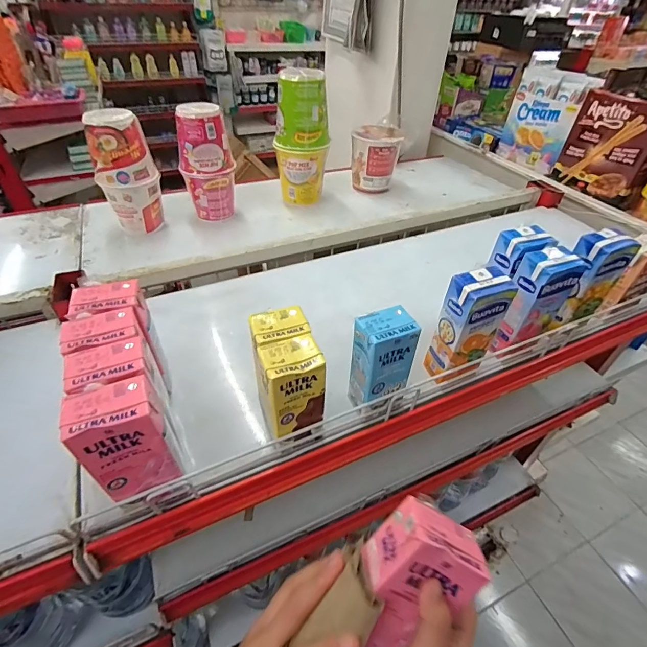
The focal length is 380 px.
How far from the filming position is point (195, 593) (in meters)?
0.497

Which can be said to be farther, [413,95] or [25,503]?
[413,95]

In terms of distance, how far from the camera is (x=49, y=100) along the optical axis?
1245 millimetres

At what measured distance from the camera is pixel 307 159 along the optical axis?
68.8 centimetres

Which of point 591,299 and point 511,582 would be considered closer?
point 591,299

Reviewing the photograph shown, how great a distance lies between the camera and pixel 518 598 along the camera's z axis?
1.290 meters

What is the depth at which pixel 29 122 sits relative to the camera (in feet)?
4.124

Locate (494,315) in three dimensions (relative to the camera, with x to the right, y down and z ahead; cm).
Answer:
(17.1, -0.8, 37.8)

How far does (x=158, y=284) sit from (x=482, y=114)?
1.132m

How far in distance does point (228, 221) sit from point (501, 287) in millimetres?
525

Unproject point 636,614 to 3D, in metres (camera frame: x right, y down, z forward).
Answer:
(1.011, 0.940, 1.218)

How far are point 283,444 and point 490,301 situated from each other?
0.783 ft

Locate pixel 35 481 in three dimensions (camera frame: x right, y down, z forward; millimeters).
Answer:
(-272, 149, 355)

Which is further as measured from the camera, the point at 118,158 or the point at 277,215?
the point at 277,215

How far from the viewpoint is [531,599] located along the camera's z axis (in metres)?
1.283

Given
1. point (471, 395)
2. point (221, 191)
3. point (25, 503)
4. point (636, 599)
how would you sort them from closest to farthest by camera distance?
point (25, 503), point (471, 395), point (221, 191), point (636, 599)

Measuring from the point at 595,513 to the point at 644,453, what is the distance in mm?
482

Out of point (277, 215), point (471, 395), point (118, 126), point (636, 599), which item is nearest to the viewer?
point (471, 395)

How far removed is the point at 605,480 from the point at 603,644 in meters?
0.584

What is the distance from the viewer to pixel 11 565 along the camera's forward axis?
29.4 cm

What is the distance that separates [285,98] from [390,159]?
0.790ft

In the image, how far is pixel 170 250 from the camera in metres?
0.675

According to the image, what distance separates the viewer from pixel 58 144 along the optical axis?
1344mm
